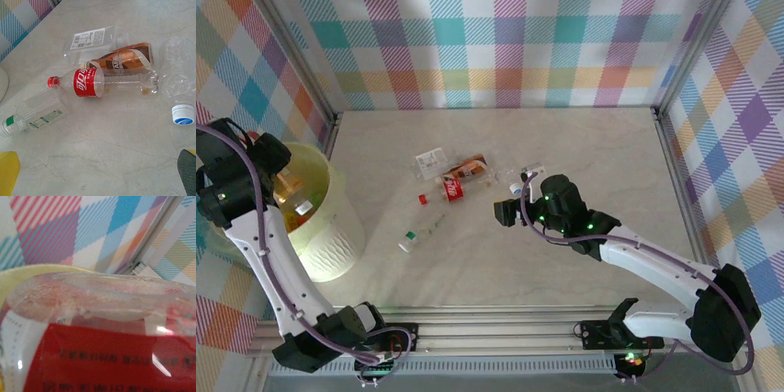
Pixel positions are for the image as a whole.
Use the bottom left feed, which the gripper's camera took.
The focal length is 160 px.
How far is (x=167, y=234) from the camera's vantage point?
0.54 metres

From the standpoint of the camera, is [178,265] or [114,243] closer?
[114,243]

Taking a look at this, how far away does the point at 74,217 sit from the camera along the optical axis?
0.21 meters

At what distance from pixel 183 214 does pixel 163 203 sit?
0.244ft

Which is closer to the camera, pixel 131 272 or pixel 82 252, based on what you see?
pixel 82 252

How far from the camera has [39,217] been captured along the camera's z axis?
17.1 centimetres

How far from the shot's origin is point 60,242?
0.23 meters

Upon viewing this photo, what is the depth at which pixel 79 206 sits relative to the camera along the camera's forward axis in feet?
0.67

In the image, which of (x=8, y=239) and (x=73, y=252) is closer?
(x=8, y=239)

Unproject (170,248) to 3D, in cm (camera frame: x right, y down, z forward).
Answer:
(26.0, -16.3, 56.3)

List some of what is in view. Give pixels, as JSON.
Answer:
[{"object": "red-label bottle", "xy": [116, 359]}]

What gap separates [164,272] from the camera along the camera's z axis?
0.63 meters

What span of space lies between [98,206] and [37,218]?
4.01 inches

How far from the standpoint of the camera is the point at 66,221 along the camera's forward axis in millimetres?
205

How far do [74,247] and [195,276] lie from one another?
1.584 ft

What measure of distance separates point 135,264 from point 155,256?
0.09 metres

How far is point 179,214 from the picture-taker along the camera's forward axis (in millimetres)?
478

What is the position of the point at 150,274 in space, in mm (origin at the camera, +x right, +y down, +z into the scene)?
(215, -79, 646)
